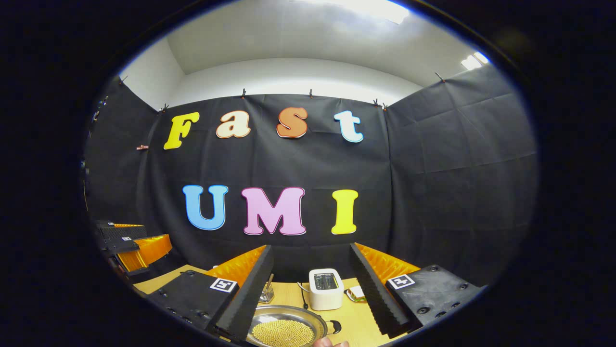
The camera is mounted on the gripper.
depth at the surface at 312,157 ... 38 inches
the surface at 240,197 observed depth ... 34 inches
the surface at 250,126 depth ... 38 inches
depth at the surface at 279,194 ... 35 inches
the surface at 255,143 range from camera ... 37 inches
